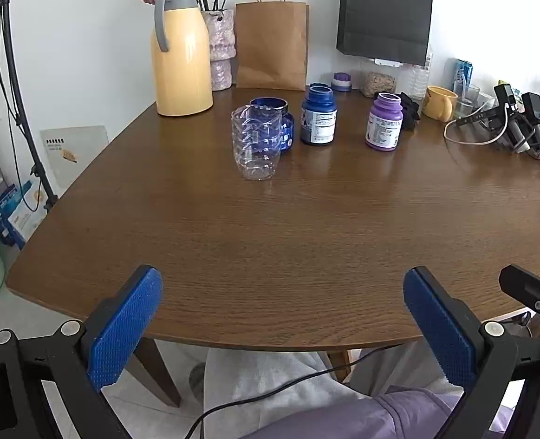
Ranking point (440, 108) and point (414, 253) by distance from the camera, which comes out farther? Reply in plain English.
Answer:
The farther one is point (440, 108).
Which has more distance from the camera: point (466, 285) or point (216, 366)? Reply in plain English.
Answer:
It's point (216, 366).
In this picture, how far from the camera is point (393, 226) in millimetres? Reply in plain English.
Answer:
Roughly 343 mm.
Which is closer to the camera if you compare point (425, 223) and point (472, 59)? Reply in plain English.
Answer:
Pretty sure it's point (425, 223).
